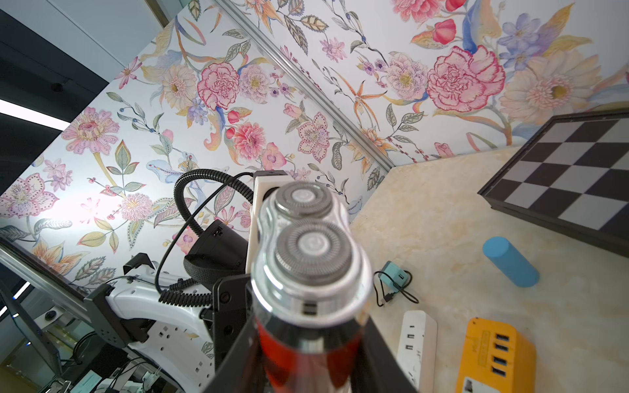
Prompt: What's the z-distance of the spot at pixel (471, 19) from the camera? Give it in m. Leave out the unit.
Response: 0.359

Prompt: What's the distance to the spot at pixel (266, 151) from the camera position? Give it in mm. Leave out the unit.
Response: 793

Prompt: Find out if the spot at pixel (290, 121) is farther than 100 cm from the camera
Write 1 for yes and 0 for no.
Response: 0

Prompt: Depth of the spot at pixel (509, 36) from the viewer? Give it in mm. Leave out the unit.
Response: 342

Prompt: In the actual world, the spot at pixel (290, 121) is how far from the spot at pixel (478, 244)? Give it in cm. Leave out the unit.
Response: 65.3

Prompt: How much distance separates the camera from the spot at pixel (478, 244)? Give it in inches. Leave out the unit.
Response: 14.0

